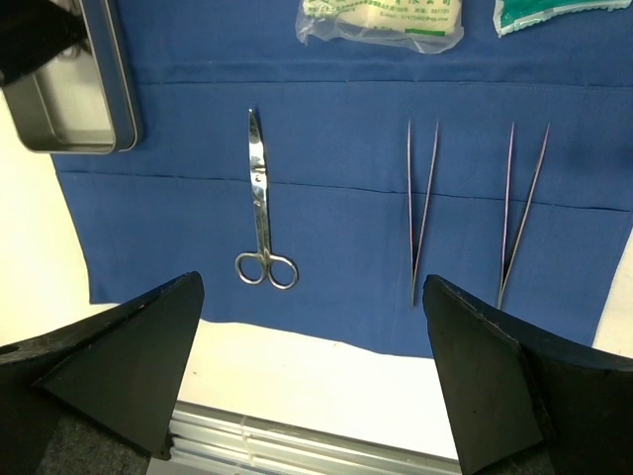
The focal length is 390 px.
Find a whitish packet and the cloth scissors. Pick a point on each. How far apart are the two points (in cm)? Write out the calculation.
Whitish packet: at (381, 20), depth ≈ 19.8 cm
Cloth scissors: at (260, 198), depth ≈ 28.1 cm
Offset in the image plane ≈ 11.3 cm
Depth offset = 28.1 − 19.8 = 8.3 cm
Distance = √(offset in the image plane² + depth offset²) = √(11.3² + 8.3²) = 14.0 cm
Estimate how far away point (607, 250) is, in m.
0.229
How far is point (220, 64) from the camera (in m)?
0.249
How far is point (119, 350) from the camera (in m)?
0.091
